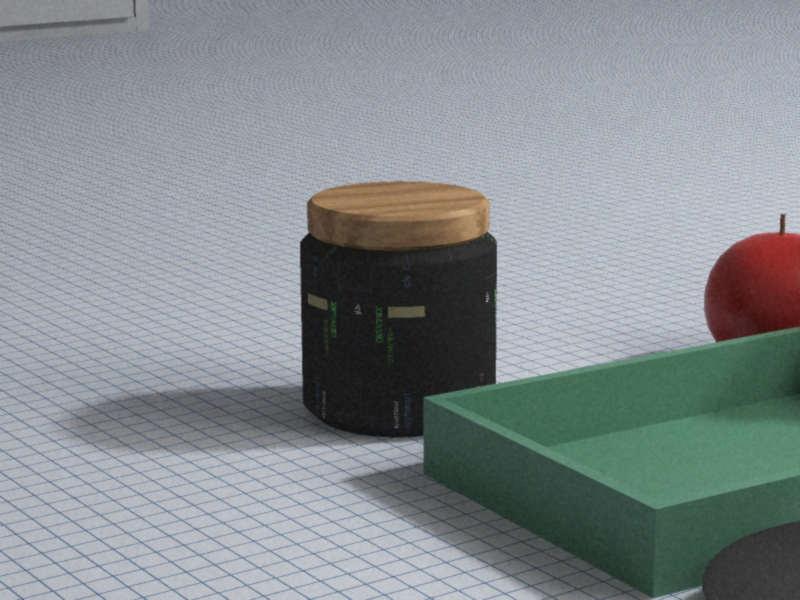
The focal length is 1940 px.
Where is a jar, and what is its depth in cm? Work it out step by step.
Position in the image: (395, 302)
Edge pixels: (301, 309), (496, 309)
Apparent size = 496 - 301 = 195 px
True size ≈ 8.5 cm
Distance = focal length * true size / apparent size = 1940 * 8.5 / 195 = 84.6 cm
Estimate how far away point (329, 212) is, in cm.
82.6
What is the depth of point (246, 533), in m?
0.731
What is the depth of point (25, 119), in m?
1.673
